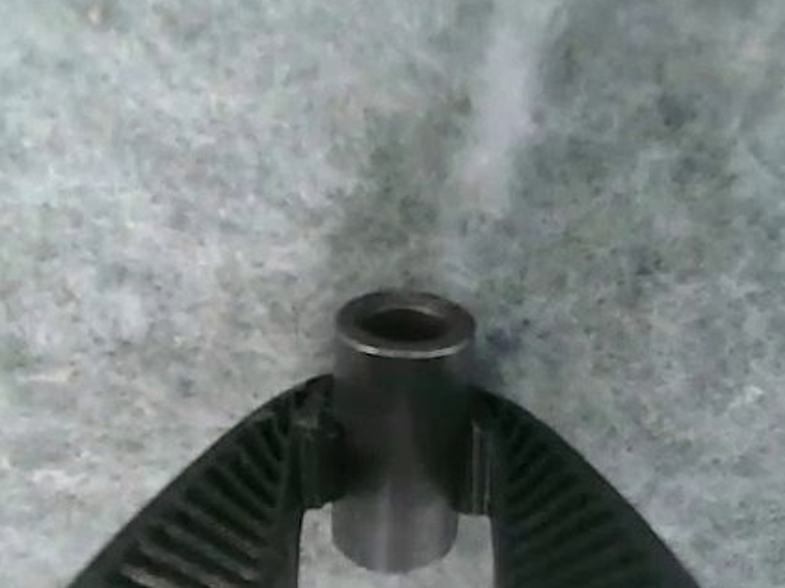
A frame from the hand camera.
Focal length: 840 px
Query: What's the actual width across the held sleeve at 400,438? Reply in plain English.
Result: My estimate is 1.8 centimeters.
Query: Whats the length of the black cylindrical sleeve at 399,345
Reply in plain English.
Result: Maybe 3.9 centimeters.
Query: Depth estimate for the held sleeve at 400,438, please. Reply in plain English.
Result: About 10.9 centimeters from the camera.
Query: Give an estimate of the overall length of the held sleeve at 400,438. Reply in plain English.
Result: 3.9 centimeters end to end.
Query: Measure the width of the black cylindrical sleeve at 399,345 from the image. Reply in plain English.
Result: Just about 1.7 centimeters.
